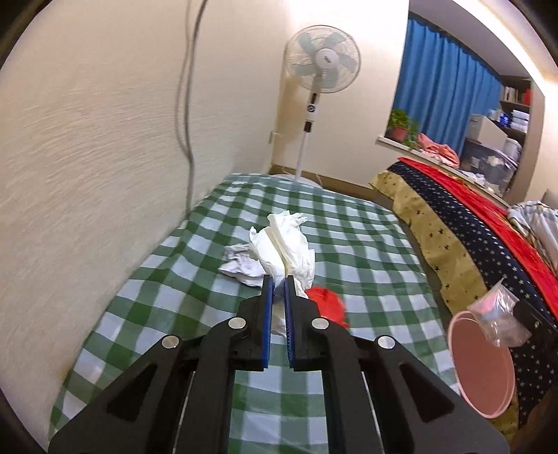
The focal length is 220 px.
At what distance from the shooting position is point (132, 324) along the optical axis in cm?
17.2

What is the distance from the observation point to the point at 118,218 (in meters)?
0.20

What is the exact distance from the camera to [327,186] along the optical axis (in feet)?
5.24

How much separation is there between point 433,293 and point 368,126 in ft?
4.15

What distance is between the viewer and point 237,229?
0.37m

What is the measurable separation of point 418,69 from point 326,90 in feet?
4.90

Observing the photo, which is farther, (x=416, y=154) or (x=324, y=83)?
(x=416, y=154)

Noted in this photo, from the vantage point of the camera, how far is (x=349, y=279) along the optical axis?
31.5cm

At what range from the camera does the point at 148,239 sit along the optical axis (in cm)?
27.1

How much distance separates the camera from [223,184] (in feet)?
1.72

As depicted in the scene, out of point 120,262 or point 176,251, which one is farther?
point 176,251

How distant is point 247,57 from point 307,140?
35.04 inches

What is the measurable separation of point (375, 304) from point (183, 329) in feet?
0.84

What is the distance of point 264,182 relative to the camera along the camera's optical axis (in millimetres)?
562

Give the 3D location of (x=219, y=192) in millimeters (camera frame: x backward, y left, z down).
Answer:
(-470, 136, -82)

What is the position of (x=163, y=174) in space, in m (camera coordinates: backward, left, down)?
(-0.273, 0.169, -0.079)

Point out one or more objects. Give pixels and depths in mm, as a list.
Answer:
- crumpled white tissue (286, 244): 128 mm
- green-checked table (366, 244): 397 mm

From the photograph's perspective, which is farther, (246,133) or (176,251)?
(246,133)
